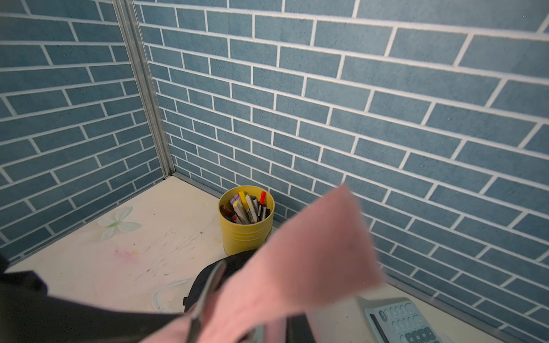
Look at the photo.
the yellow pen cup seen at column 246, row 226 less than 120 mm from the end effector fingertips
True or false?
false

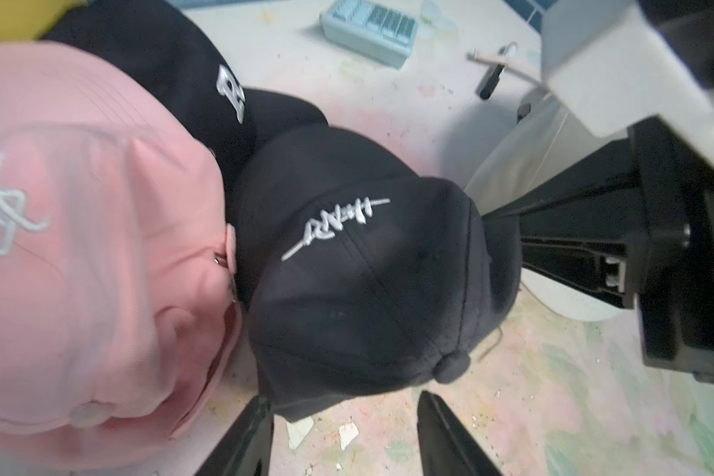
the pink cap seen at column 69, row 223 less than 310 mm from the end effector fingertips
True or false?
true

